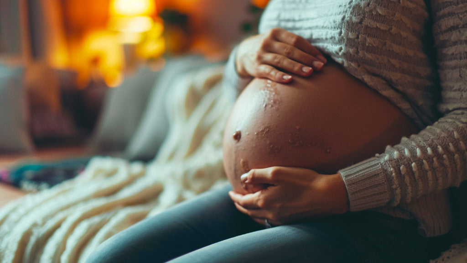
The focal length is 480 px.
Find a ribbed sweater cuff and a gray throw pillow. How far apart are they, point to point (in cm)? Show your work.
Ribbed sweater cuff: at (365, 185), depth ~ 73.2 cm
Gray throw pillow: at (158, 109), depth ~ 172.1 cm
Offset in the image plane ~ 50.3 cm
Depth offset = 172.1 - 73.2 = 98.9 cm
Straight-line distance = sqrt(offset in the image plane**2 + depth offset**2) = sqrt(50.3**2 + 98.9**2) = 111.0 cm
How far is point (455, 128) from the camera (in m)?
0.735
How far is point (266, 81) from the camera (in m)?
0.866
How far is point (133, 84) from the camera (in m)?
1.954
